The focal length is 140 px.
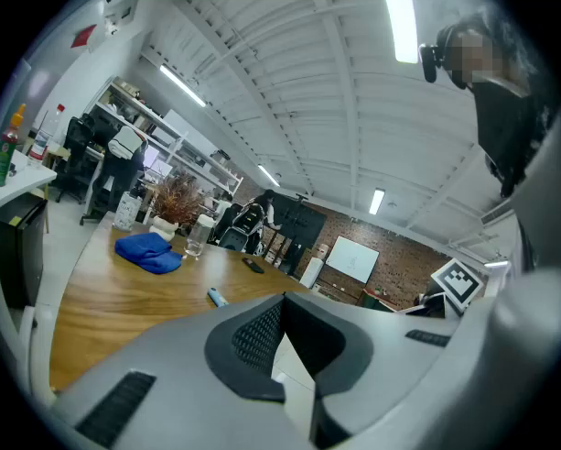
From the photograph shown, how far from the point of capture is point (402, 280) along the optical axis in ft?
9.468

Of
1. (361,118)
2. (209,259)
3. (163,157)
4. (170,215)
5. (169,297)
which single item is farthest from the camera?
(163,157)

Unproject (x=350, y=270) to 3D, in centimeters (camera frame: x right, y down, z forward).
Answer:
(191.1, 123.8, 339.3)

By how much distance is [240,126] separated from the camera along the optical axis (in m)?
2.810

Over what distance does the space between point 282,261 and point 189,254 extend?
3.360m

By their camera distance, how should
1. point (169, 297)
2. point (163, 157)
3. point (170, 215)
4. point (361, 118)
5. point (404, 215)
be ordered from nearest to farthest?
1. point (169, 297)
2. point (170, 215)
3. point (361, 118)
4. point (163, 157)
5. point (404, 215)

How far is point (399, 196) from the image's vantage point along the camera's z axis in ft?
8.190

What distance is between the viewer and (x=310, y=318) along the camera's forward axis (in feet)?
0.241

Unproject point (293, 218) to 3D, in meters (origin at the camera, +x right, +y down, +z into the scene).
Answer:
(0.232, -0.117, 2.484)

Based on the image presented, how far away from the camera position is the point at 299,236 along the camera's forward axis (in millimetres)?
2408

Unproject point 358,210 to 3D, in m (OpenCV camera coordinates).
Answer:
(2.448, -0.472, 4.005)

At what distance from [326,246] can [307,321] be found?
12.949 ft

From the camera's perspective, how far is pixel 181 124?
2.421 m

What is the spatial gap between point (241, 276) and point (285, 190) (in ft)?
13.909

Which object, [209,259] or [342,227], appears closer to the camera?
[209,259]

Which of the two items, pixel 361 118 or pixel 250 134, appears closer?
pixel 361 118

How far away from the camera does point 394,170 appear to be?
2035mm

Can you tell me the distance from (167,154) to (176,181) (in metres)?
2.800

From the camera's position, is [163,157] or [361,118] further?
[163,157]

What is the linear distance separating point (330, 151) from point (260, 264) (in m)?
2.585

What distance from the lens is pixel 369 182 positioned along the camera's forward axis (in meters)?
2.697

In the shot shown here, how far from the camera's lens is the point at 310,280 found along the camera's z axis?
3480 millimetres

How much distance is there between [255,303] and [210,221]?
49.4cm
